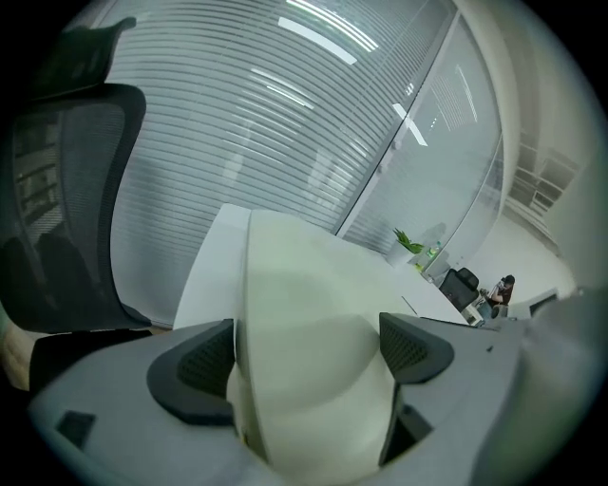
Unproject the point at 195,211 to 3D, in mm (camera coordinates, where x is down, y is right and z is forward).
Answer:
(-95, -321, 350)

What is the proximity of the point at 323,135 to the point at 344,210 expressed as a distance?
0.251 m

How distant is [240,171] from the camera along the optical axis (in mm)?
334

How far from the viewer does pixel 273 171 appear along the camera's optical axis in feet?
1.175

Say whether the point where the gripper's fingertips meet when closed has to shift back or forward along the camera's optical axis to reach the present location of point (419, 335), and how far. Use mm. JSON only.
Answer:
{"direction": "back", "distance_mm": 58}

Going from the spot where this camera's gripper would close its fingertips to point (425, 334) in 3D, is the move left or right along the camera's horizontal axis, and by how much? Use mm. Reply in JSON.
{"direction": "right", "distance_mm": 50}

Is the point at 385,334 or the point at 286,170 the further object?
the point at 286,170

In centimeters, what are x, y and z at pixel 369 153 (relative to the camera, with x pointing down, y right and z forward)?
(-29.2, 20.3, 39.4)

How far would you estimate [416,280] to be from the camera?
566 mm

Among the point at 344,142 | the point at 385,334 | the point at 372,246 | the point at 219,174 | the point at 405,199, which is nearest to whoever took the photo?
the point at 385,334

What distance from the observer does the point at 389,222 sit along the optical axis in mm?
567

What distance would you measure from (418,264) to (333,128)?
93.5 centimetres

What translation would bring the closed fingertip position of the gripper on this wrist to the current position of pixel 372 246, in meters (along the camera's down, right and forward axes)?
(-0.041, 0.301, 0.513)

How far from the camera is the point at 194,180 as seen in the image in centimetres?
30.5

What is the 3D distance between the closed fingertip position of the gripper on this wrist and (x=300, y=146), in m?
0.390

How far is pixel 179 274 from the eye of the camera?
1.435 feet

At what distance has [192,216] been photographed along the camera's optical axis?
1.164 ft

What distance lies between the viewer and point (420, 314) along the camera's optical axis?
31.7 centimetres

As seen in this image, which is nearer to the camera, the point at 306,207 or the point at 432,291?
the point at 306,207

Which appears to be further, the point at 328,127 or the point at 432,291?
the point at 432,291

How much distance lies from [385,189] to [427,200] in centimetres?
31.2

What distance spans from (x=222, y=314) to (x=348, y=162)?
0.475 meters

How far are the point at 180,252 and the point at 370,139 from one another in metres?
0.721

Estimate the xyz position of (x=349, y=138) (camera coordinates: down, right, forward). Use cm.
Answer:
(-31.0, 12.6, 35.3)

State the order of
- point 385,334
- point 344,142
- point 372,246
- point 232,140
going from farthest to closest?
point 372,246 → point 344,142 → point 232,140 → point 385,334

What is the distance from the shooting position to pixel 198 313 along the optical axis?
0.371ft

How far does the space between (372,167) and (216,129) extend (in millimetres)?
463
